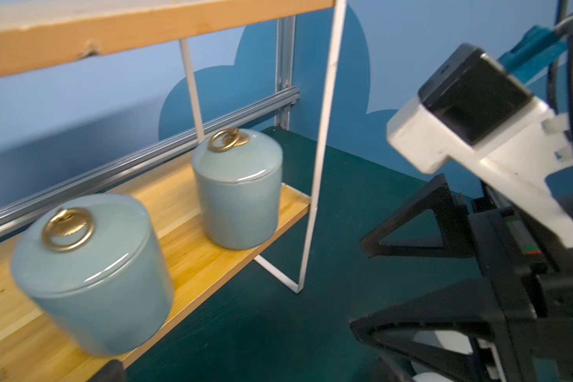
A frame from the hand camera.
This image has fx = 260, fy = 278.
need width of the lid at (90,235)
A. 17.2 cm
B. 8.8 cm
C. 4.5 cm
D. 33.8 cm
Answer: C
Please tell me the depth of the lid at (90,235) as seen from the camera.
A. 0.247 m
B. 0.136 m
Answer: B
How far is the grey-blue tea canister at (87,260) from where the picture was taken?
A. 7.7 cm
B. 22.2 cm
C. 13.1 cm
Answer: C
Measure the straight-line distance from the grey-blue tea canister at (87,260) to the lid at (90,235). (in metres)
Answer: 0.013 m
